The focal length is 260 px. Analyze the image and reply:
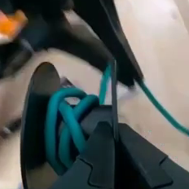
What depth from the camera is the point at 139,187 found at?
6.8 centimetres

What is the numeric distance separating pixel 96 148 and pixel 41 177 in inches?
1.80

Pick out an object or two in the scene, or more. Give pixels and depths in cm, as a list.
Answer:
- dark round puck (39, 124): 11.8 cm

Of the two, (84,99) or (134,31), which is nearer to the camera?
(84,99)

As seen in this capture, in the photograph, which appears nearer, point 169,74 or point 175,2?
point 169,74

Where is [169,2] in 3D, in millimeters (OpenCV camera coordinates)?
(97, -119, 343)

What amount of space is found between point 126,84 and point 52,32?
6.7 centimetres

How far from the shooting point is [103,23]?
0.180 meters

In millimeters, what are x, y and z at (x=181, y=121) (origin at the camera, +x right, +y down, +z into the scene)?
(83, 26, 255)

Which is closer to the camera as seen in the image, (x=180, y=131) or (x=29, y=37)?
(x=29, y=37)

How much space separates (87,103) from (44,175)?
37 mm

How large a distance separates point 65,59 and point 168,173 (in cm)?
30.5

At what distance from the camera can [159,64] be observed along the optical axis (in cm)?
29.8

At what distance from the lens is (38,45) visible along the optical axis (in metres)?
0.186

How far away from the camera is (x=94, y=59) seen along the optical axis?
0.636 ft

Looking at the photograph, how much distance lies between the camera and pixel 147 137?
25.9 cm

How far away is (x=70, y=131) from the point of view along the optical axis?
111 millimetres

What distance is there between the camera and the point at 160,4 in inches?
13.69
